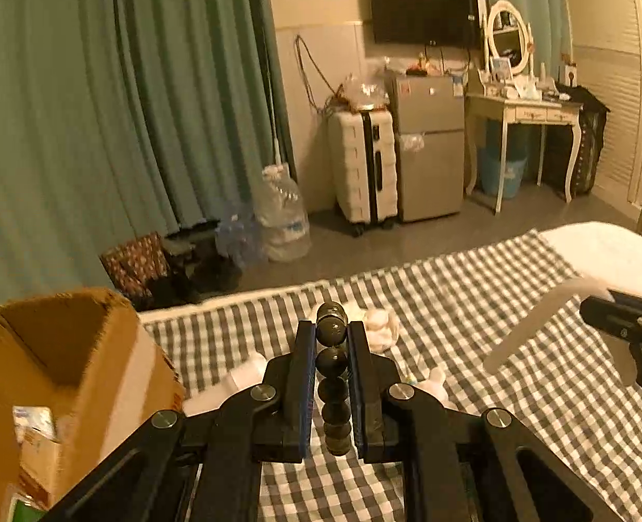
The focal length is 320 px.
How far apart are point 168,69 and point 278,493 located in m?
2.02

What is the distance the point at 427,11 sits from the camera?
1.37m

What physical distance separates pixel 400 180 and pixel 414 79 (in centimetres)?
53.6

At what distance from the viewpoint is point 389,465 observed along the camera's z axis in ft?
0.75

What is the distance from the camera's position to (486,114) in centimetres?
156.0

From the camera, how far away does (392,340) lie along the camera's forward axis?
0.33 metres

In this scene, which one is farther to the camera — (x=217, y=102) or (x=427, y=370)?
(x=217, y=102)

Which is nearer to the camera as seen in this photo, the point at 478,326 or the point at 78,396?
the point at 78,396

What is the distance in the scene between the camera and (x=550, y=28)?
138.2cm

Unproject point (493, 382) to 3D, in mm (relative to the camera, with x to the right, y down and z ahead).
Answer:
(172, 124, 272)

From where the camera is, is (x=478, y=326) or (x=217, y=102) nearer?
(x=478, y=326)

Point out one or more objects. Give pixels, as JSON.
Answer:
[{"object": "open cardboard box", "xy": [44, 393]}]

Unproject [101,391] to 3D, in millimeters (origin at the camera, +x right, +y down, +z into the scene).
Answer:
(-146, 88, 164)

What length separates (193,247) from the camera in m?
1.73

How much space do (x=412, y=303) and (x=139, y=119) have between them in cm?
188.8

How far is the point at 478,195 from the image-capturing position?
1.96m

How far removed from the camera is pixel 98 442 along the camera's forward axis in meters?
0.14

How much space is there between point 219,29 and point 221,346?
1.81 meters
